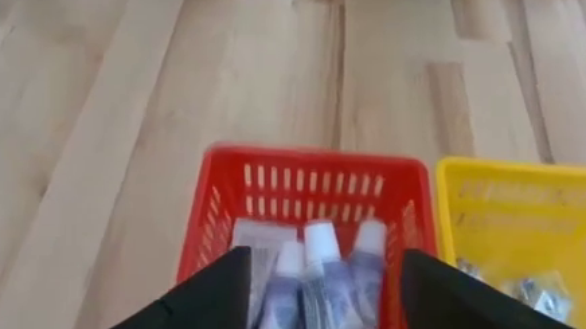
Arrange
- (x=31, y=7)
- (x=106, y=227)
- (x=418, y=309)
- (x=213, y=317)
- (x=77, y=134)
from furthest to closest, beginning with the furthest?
(x=31, y=7), (x=77, y=134), (x=106, y=227), (x=418, y=309), (x=213, y=317)

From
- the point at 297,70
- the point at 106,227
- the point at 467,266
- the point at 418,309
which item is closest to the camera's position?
the point at 418,309

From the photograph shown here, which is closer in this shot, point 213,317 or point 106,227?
point 213,317

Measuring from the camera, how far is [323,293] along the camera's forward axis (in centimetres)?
19.7

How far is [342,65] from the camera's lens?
1.114ft

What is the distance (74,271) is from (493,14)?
37.6 cm

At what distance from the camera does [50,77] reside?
12.73 inches

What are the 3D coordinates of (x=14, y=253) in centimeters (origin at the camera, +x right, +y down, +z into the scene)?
(-16.1, 5.1, 24.7)

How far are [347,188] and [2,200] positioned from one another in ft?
0.69

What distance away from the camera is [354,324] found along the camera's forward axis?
19.3 centimetres

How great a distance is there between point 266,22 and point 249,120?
104 mm

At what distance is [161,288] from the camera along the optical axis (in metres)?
0.24

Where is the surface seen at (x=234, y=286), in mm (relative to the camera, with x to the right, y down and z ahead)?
(-11, 24, 83)

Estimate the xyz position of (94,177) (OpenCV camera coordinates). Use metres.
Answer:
(-0.126, 0.009, 0.276)

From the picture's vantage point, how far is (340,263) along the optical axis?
0.665 ft

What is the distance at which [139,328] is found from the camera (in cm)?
6.3

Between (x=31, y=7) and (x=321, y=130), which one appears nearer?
(x=321, y=130)

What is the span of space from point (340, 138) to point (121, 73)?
17.0 cm

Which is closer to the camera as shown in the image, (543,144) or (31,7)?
(543,144)

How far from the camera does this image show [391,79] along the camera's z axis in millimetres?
332

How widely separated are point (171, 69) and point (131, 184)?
0.10m

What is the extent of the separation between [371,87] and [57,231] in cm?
23.1

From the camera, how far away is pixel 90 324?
0.23m
